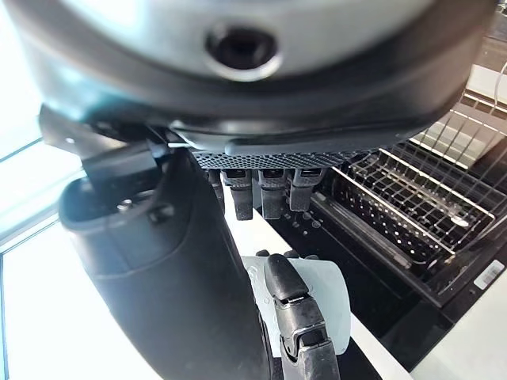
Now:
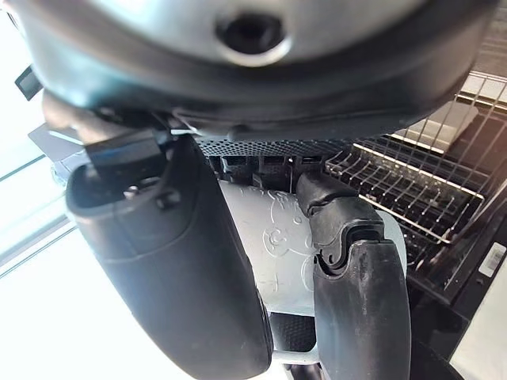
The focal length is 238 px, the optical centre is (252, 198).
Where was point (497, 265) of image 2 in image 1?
[491, 280]
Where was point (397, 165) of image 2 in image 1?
[420, 176]
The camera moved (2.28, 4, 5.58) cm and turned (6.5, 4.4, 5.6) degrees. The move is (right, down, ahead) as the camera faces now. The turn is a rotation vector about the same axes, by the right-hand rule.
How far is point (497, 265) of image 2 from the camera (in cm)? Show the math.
Same point in image 1: (491, 280)
Lens distortion: small
Without the rotation = (491, 280) rotated by (-6.5, -4.4, -5.6) degrees = (473, 282)
Parallax in x = 473 - 497 = -24 px
Pixels from centre = 473 - 252 = 221 px
Depth = (focal length * move right - pixels from centre * move ahead) / parallax = (238 * 2.28 - 221 * 5.58) / (-24) = (542.64 - 1233.18) / (-24) = -690.54 / (-24) = 28.8 cm
